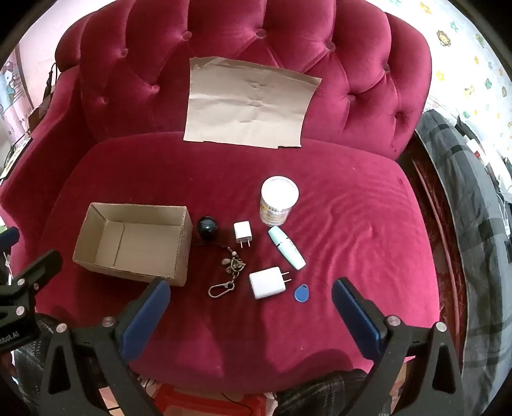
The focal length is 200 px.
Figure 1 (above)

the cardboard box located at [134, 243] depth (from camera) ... 33.0 centimeters
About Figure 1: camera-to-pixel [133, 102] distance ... 41.2 centimeters
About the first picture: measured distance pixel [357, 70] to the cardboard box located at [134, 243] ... 66.1 centimeters
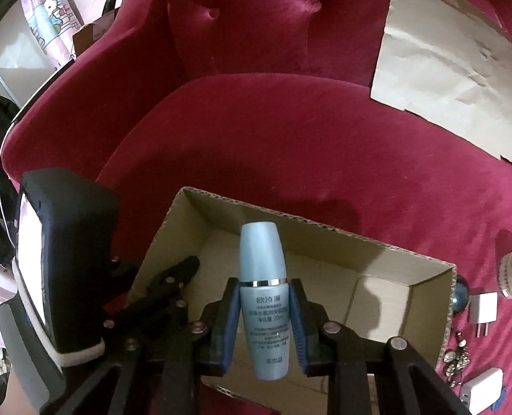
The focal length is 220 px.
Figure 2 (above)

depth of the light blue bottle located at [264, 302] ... 10.0 centimeters
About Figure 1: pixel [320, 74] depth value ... 36.8 centimeters
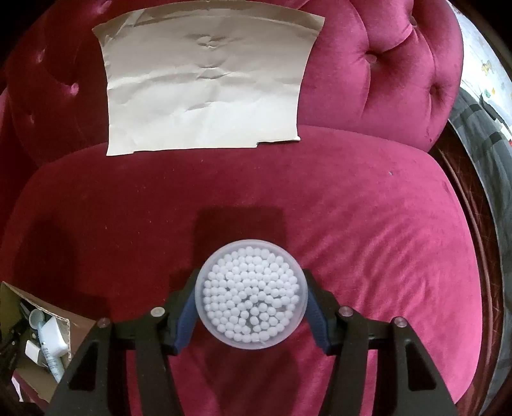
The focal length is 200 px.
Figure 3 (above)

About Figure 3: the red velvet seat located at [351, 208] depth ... 21.4 centimeters
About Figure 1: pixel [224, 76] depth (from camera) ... 36.7 centimeters
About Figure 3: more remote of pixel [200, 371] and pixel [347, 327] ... pixel [200, 371]
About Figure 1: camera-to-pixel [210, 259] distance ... 33.8 centimeters
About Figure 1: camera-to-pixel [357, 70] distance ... 34.1 centimeters
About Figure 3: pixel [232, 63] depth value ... 20.8 centimeters
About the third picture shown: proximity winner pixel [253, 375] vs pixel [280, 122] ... pixel [253, 375]
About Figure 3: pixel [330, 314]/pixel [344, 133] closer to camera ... pixel [330, 314]
